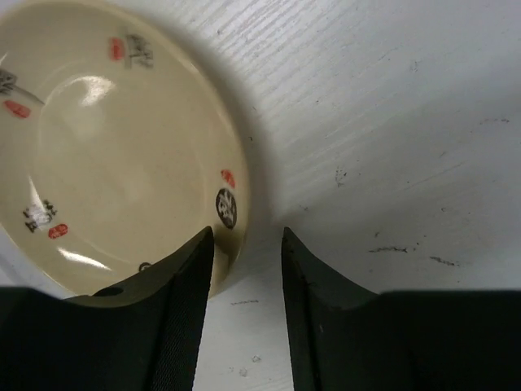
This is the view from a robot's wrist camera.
> You're trying to reach the cream plate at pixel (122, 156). Move left or right?
Left
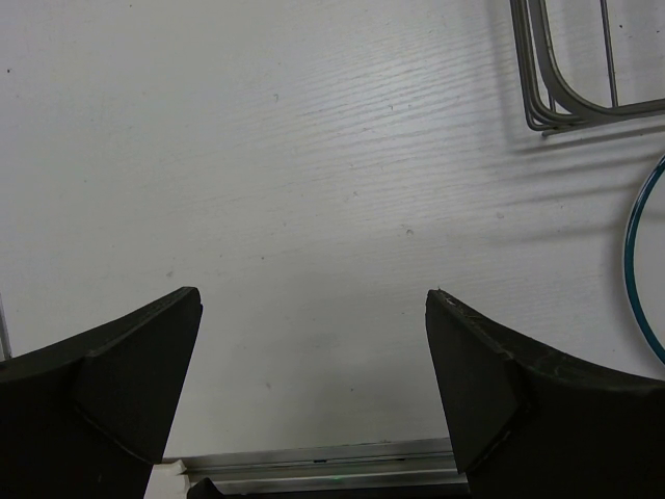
> You're trying to reach the white plate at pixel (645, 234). Move left or right?
Right
